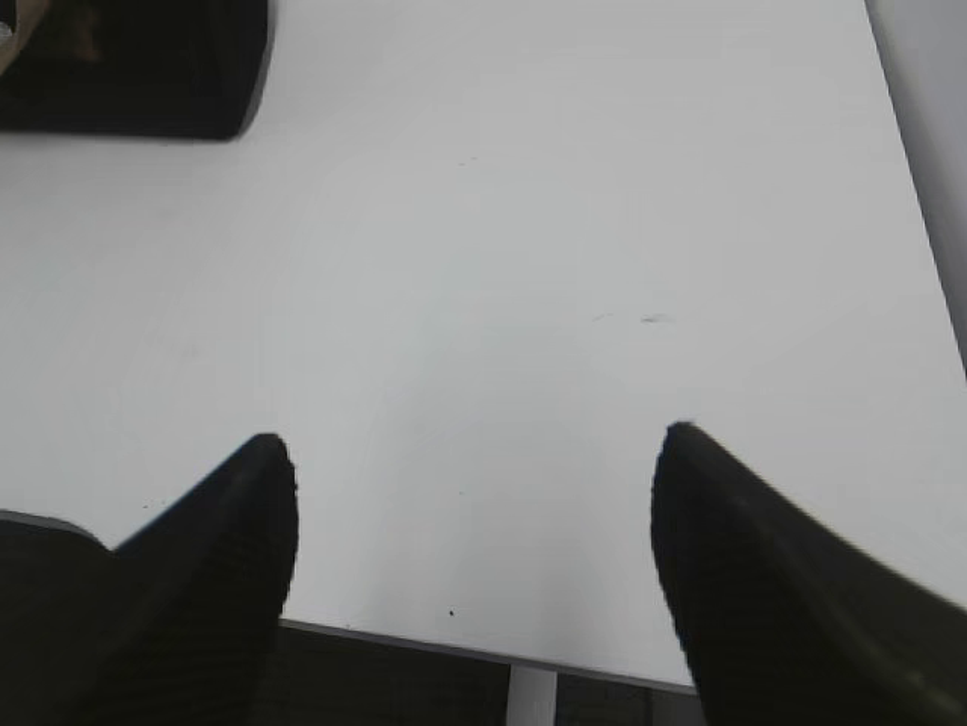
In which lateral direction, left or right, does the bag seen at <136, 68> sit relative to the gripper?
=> left
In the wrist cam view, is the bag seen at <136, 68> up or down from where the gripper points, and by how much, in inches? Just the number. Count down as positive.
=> -1.5
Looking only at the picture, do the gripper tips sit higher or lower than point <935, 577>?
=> higher
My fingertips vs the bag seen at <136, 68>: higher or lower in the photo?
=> lower
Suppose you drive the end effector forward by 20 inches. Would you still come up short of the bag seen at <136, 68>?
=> no
